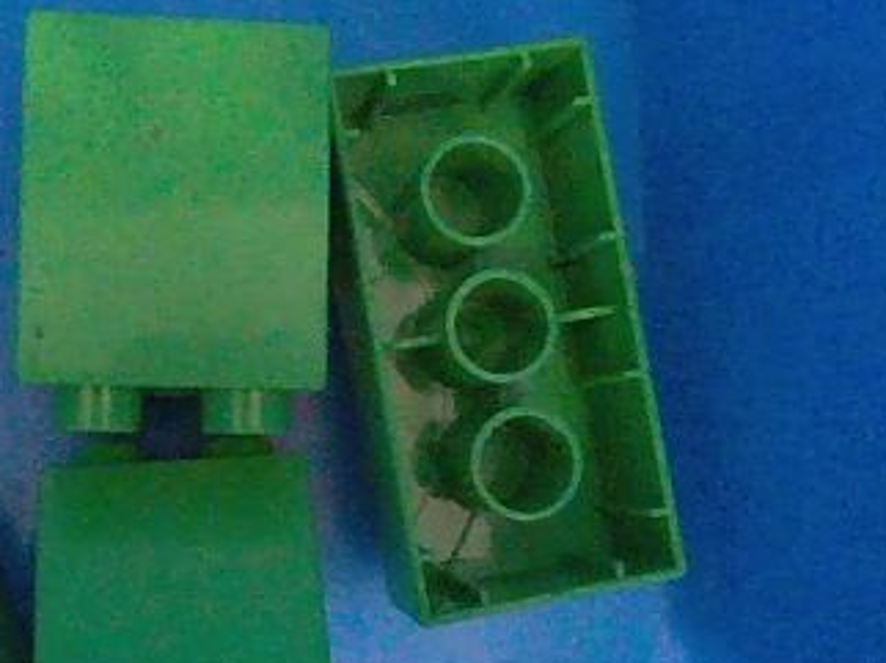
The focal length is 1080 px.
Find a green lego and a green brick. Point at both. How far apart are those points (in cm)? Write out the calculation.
Green lego: pixel (485, 281), depth ≈ 12.1 cm
Green brick: pixel (171, 268), depth ≈ 10.8 cm
Gap in the image plane ≈ 3.4 cm
Depth gap = 12.1 - 10.8 = 1.3 cm
Total distance = sqrt(gap in the image plane^2 + depth gap^2) = sqrt(3.4^2 + 1.3^2) = 3.6 cm
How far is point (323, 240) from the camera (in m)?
0.11
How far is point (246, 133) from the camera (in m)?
0.11
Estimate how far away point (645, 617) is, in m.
0.14
